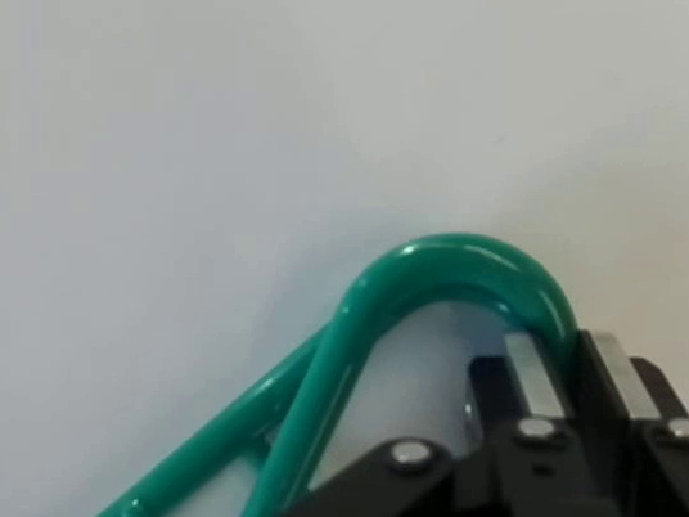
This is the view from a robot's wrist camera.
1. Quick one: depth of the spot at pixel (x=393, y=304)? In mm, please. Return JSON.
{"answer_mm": 167}
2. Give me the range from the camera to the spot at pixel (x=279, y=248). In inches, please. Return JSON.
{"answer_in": 6.9}
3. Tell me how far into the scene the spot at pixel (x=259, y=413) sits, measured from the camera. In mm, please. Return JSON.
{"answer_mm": 176}
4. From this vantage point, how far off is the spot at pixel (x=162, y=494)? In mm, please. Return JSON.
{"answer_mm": 178}
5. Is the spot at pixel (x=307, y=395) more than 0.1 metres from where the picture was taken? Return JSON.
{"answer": true}
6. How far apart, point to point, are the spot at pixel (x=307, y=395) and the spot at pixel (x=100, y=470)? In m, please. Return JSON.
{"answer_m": 0.047}
